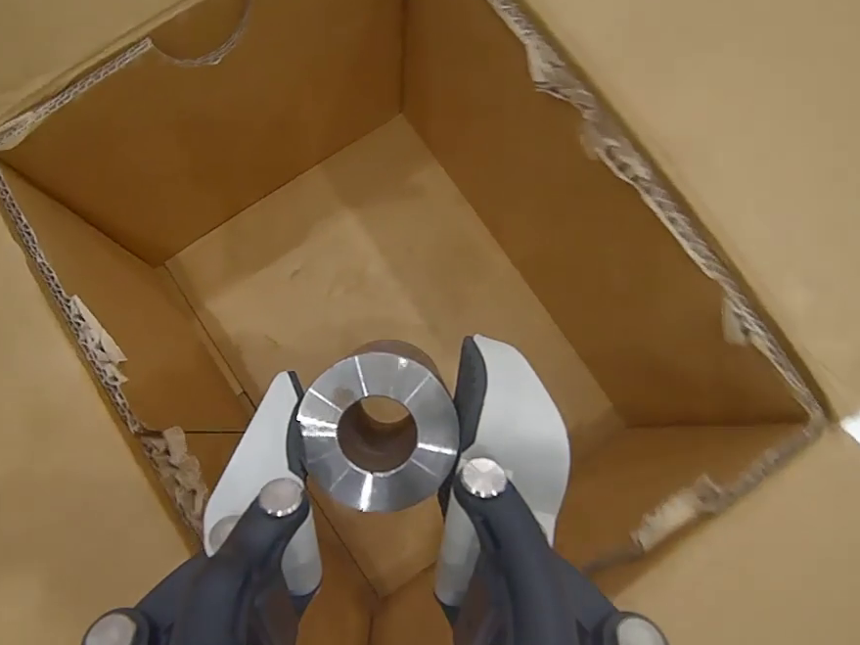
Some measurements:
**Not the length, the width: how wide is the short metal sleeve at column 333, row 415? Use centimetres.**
3.8 cm.

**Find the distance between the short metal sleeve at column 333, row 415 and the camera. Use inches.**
4.6 in.

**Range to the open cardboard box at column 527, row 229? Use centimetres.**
30.8 cm.

